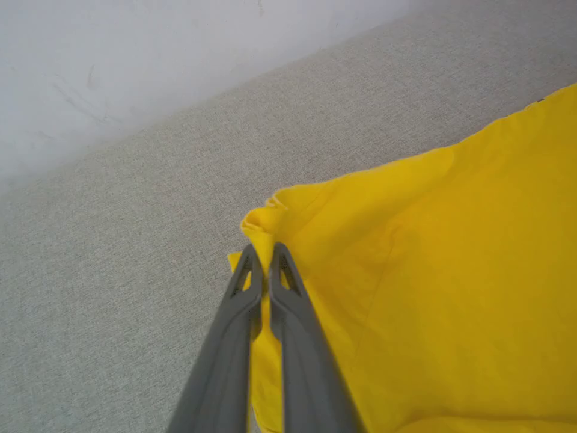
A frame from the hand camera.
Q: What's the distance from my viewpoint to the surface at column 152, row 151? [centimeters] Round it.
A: About 28 centimeters.
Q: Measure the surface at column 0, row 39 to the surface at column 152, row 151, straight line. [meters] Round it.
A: About 0.20 meters.
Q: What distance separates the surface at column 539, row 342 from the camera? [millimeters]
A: About 168 millimeters.
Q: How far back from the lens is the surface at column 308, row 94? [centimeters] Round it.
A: About 29 centimeters.
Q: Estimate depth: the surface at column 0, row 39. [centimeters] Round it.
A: About 27 centimeters.
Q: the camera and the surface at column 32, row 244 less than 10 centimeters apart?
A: No.
